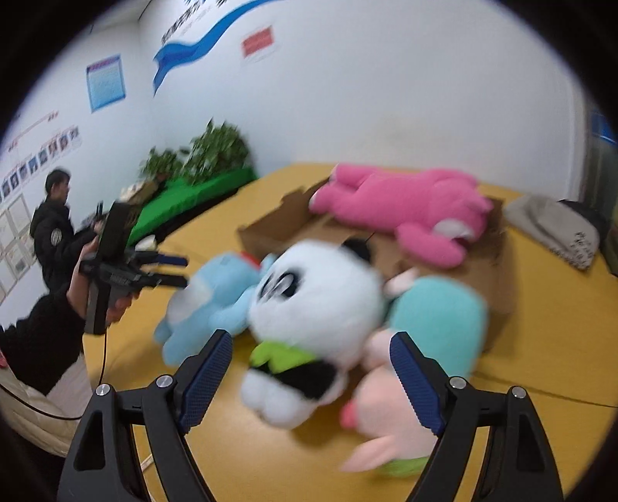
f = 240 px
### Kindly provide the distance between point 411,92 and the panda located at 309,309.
91.4cm

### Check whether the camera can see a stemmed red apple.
no

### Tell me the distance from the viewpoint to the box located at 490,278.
32.9cm

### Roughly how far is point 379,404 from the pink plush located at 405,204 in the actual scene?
36.2cm

